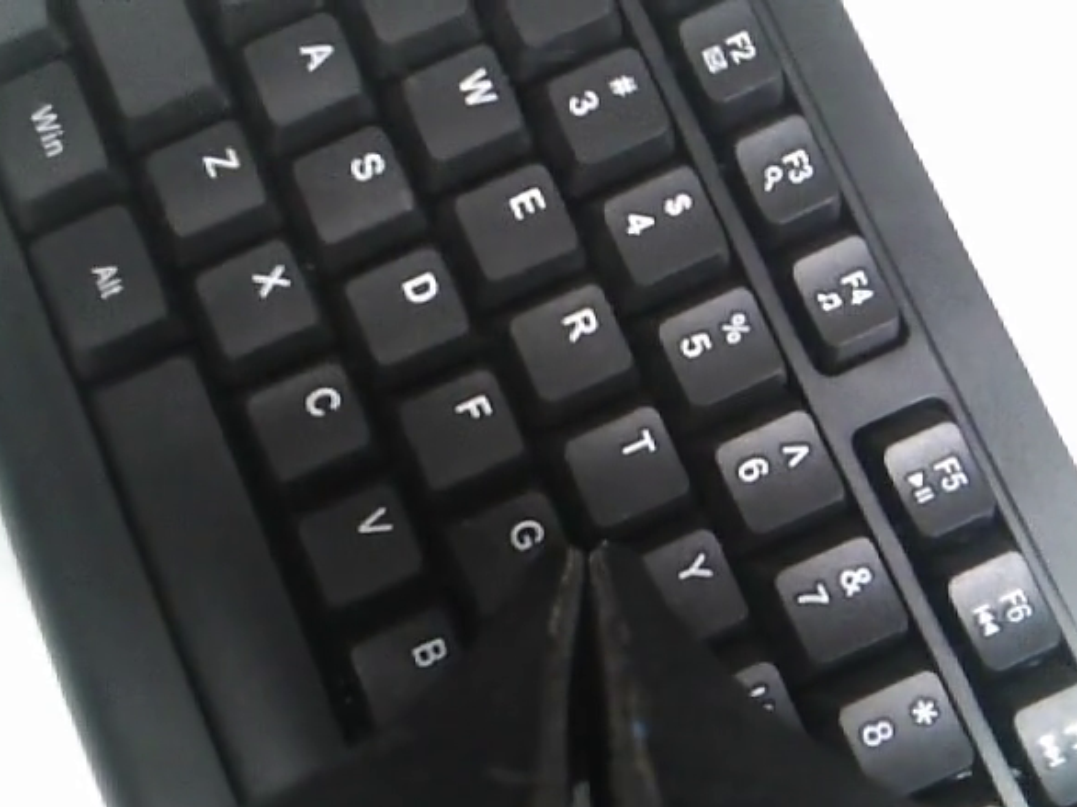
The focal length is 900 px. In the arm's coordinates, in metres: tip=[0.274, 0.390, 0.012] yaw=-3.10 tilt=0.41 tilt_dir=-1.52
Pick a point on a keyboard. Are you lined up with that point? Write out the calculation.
Keyboard: at (388, 302)
Spot straight below the gripper: (584, 651)
Offset right in the picture ≈ -0.028 m
Offset up in the picture ≈ 0.048 m
Picture right, in the arm's axes = (cos(yaw), sin(yaw)) = (cos(-3.10), sin(-3.10)) = (-0.999, -0.042)
Picture up, in the arm's axes = (-sin(yaw), cos(yaw)) = (0.042, -0.999)
Move = offset right × picture right + offset up × picture up = -0.028 × (-0.999, -0.042) + 0.048 × (0.042, -0.999) = (0.030, -0.047) m
Target = tip + move = (0.274, 0.390) + (0.030, -0.047) = (0.304, 0.343) m
Length of the move = √(0.030² + (-0.047)²) = 0.056 m
Lined up (within 0.02 m)? 0.056 ≥ 0.02, so no
